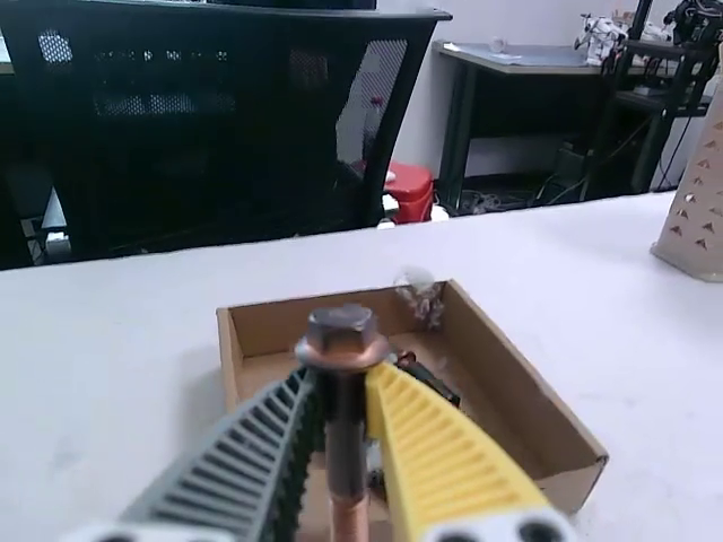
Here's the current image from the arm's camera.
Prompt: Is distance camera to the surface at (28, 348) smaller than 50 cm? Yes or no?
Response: yes

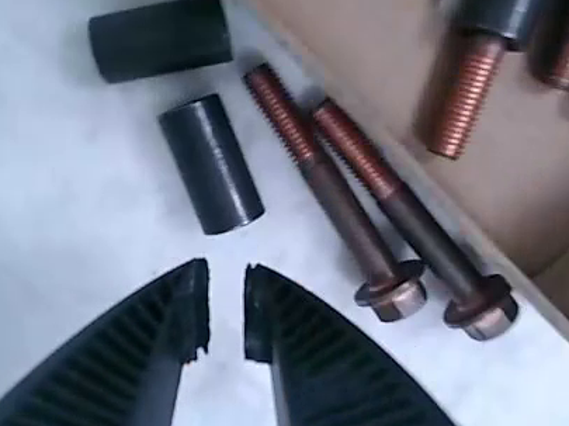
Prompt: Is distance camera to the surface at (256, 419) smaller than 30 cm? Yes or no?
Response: yes

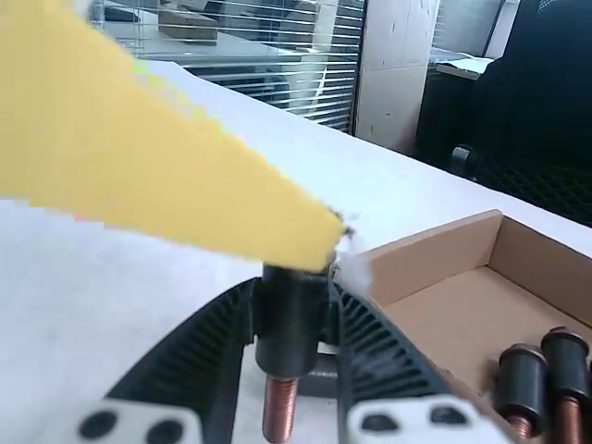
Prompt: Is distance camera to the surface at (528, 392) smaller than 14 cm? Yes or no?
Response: no

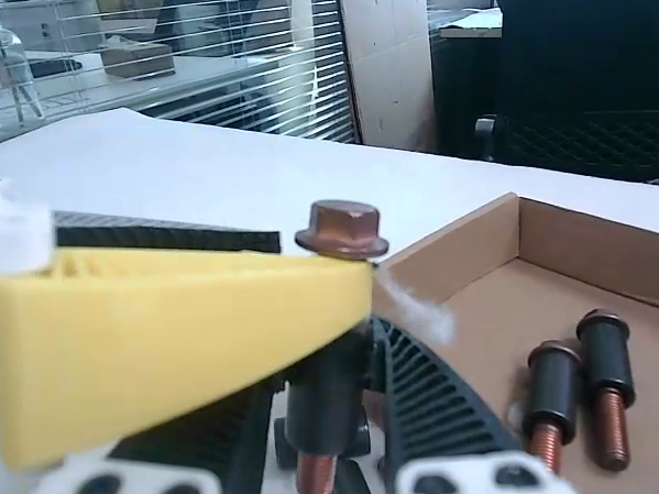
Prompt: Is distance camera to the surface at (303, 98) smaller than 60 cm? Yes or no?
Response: no

